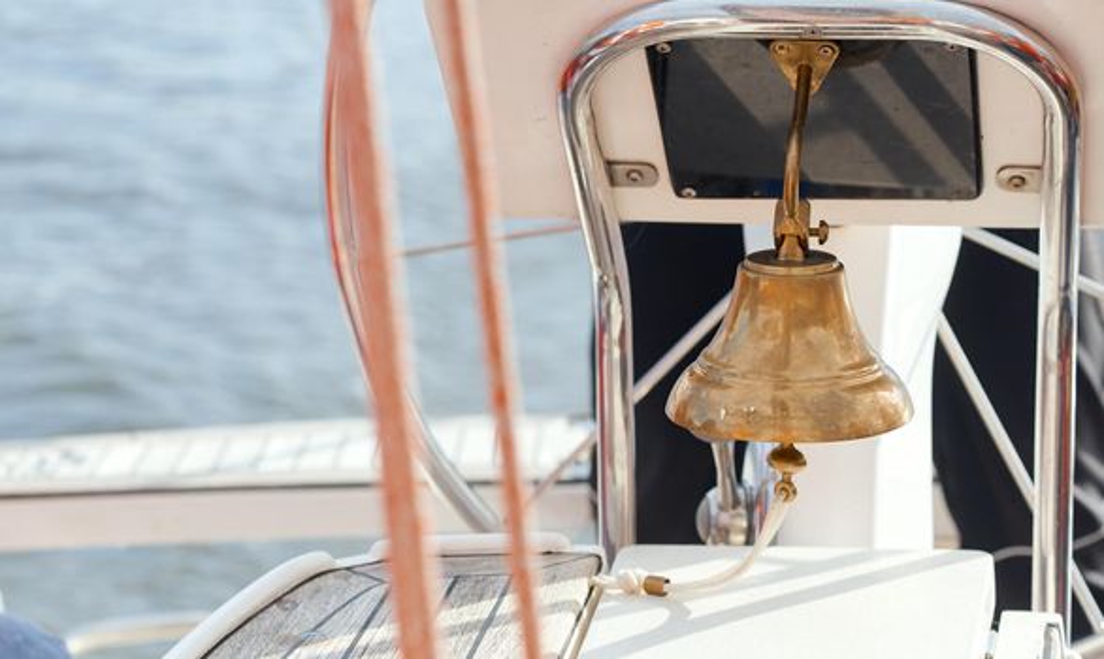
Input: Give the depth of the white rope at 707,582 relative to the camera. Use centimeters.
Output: 204.0cm
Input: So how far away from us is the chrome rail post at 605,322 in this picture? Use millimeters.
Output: 2148mm
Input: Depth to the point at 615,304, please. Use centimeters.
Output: 214.3cm
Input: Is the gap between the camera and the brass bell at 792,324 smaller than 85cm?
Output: no
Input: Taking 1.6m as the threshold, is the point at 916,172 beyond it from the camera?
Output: yes
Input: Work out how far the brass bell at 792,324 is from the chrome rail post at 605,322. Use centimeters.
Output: 28.3cm
